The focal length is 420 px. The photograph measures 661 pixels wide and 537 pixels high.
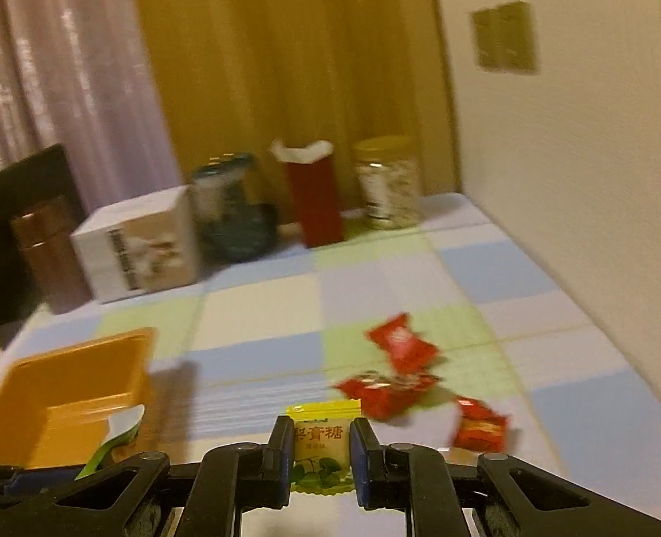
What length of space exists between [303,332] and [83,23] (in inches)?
61.34

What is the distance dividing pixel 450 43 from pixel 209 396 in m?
0.659

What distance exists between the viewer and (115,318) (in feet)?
1.991

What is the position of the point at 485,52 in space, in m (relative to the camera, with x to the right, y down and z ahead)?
(0.217, -0.312, 0.527)

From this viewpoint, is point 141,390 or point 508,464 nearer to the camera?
point 508,464

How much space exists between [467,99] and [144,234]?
0.559 m

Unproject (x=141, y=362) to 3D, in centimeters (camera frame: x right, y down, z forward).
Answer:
(-18.4, 8.8, 38.3)

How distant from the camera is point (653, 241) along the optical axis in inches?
11.31

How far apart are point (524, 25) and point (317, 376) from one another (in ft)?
1.492

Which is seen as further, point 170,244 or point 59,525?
point 170,244

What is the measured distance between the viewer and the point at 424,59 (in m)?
0.680

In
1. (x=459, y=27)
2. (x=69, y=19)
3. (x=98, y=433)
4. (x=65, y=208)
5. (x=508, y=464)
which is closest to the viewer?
(x=508, y=464)

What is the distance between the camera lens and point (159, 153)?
4.974ft

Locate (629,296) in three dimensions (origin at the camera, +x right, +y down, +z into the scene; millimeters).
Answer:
(281, 16, 333)

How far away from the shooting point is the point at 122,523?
55mm

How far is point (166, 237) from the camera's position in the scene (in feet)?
2.039

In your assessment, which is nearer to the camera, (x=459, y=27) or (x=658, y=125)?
(x=658, y=125)

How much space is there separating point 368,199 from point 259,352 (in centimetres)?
32.8

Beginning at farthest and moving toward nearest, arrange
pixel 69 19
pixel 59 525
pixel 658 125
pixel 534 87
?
1. pixel 69 19
2. pixel 534 87
3. pixel 658 125
4. pixel 59 525

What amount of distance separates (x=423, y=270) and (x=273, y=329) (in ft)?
0.685

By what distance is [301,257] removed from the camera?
26.00 inches

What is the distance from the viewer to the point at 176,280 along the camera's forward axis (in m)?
0.652

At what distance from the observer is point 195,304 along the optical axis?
1.955ft
